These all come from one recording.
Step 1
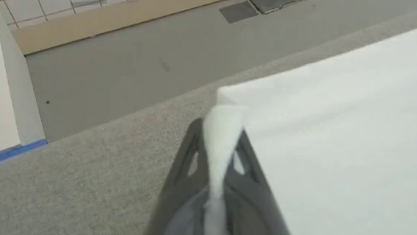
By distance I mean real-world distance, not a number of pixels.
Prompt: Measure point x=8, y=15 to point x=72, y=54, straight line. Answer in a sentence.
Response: The segment joining point x=8, y=15 and point x=72, y=54 has a length of 133 mm.

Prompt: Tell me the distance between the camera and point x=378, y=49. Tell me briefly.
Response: The camera sees point x=378, y=49 at a depth of 244 mm.

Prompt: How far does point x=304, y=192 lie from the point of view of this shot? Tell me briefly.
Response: In camera coordinates, point x=304, y=192 has a depth of 178 mm.

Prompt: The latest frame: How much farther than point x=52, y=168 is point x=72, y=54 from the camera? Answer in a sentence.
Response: The offset in depth of point x=72, y=54 relative to point x=52, y=168 is 510 mm.

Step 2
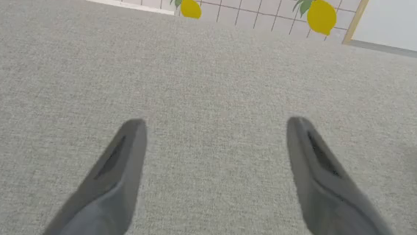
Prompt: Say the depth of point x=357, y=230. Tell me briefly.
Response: Measured from the camera, point x=357, y=230 is 81 mm away.

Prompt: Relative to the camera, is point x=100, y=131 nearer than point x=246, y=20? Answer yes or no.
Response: yes

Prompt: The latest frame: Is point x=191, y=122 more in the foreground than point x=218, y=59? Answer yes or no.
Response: yes

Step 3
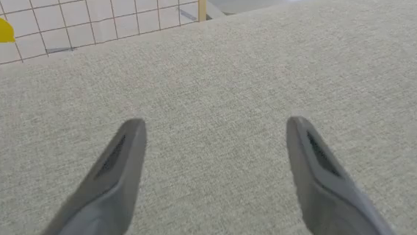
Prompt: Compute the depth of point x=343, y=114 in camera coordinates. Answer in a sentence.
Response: From where the picture was taken, point x=343, y=114 is about 198 mm away.

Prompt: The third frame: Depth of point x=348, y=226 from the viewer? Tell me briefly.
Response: Point x=348, y=226 has a depth from the camera of 84 mm.

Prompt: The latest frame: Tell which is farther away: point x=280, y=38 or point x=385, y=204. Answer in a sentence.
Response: Comparing how far point x=280, y=38 and point x=385, y=204 are from the camera, the farther is point x=280, y=38.

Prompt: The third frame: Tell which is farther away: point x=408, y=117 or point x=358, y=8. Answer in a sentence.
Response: Of the pair point x=408, y=117 and point x=358, y=8, the one farther out is point x=358, y=8.

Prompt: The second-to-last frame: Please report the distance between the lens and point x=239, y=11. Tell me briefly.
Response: Point x=239, y=11 has a depth from the camera of 927 mm.

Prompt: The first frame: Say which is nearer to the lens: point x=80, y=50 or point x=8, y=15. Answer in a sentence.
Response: Comparing point x=80, y=50 with point x=8, y=15, the nearer to the camera is point x=8, y=15.

